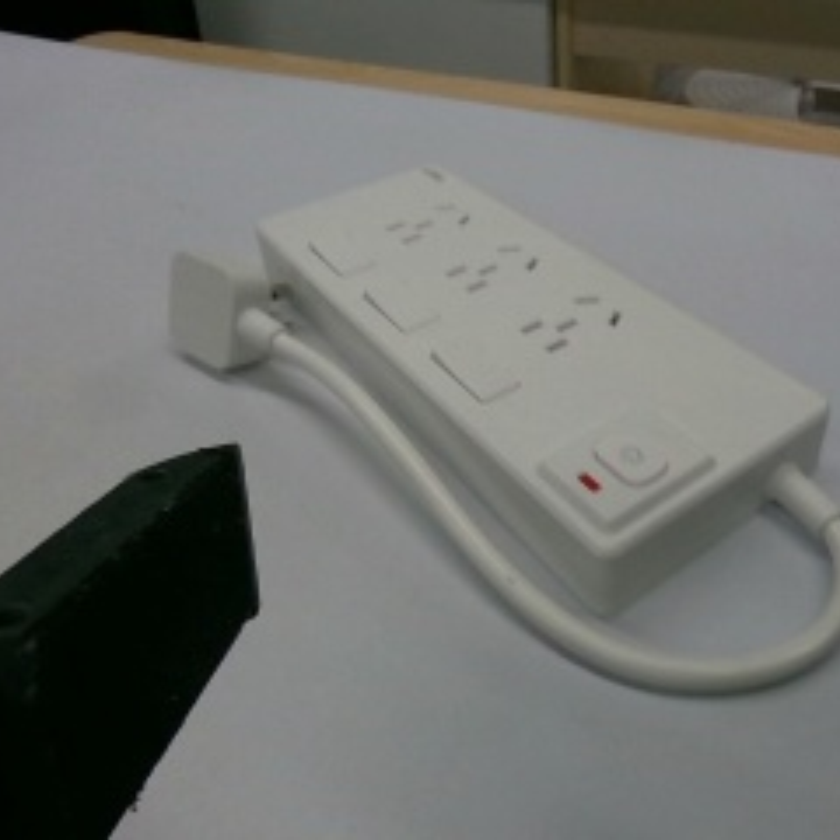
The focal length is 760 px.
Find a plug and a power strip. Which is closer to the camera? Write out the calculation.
Plug: at (222, 288), depth ≈ 25.1 cm
Power strip: at (603, 414), depth ≈ 21.0 cm
Comparison: 21.0 < 25.1
Closer: power strip
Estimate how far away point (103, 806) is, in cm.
6.7
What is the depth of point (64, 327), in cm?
29.2
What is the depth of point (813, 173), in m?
0.373
